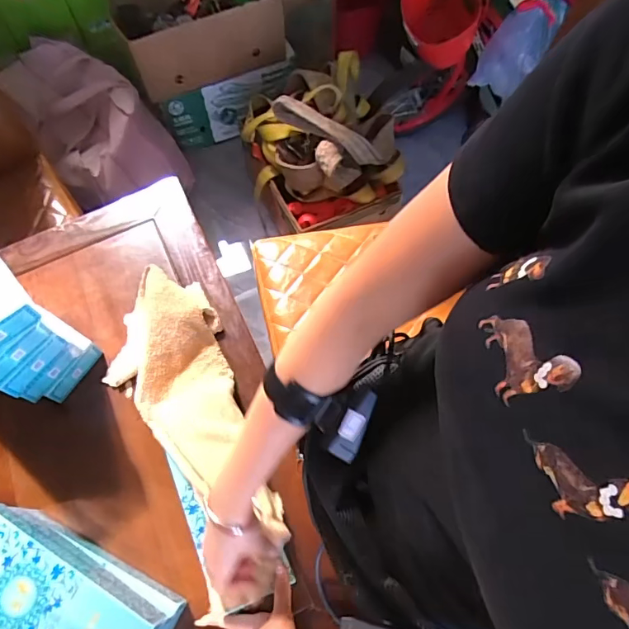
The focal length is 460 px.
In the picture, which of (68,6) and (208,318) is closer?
(208,318)

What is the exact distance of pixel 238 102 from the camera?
1.698m

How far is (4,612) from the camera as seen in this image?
0.417 meters

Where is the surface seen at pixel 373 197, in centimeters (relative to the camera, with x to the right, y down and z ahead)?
(16.2, -33.4, 138.6)

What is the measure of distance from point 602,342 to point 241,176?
1.698 meters

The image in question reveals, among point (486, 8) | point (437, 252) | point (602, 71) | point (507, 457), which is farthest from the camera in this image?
point (486, 8)

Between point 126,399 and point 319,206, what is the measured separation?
91.7 cm

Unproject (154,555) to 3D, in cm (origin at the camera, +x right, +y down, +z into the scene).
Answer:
(-20.4, 30.6, 55.0)

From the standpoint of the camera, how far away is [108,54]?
164.0 cm

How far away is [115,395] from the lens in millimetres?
631

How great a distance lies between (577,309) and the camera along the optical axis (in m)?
0.199

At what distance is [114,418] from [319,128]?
94.1 centimetres

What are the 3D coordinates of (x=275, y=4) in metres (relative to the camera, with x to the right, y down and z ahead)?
(-0.135, -0.968, 1.513)

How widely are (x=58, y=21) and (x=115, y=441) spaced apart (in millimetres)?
1540

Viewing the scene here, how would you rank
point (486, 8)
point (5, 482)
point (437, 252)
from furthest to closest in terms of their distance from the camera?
1. point (486, 8)
2. point (5, 482)
3. point (437, 252)

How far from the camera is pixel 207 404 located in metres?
0.574

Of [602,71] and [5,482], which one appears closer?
[602,71]

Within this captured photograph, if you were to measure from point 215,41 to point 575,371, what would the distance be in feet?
5.332

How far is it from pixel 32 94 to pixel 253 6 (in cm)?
72.6

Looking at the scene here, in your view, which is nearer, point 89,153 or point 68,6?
point 89,153

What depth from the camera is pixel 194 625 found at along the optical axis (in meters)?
0.507

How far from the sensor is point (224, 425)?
563 mm

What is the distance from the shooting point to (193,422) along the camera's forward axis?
0.566m
